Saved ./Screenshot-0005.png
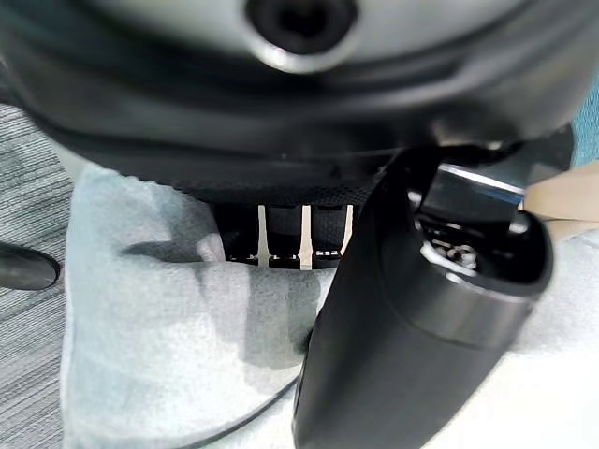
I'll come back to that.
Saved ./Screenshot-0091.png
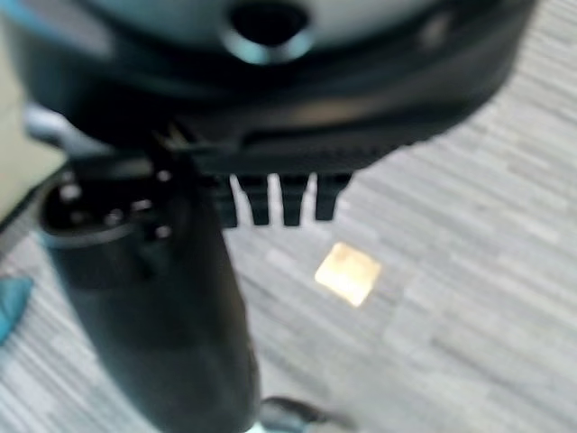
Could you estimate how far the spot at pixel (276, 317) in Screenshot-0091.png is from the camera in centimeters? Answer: 60.9
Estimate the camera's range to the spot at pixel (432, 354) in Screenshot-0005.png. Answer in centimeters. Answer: 6.3
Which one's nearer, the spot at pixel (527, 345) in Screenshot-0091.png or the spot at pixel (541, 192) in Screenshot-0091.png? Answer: spot at pixel (527, 345) in Screenshot-0091.png
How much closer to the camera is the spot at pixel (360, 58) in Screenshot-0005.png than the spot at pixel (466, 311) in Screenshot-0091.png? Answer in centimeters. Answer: 53.3
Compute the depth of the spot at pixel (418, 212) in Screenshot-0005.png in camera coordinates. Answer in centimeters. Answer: 6.5
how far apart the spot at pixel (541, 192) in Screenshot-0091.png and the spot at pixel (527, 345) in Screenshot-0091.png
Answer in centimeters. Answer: 37.9
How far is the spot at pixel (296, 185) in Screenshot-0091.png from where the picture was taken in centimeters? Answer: 11.5
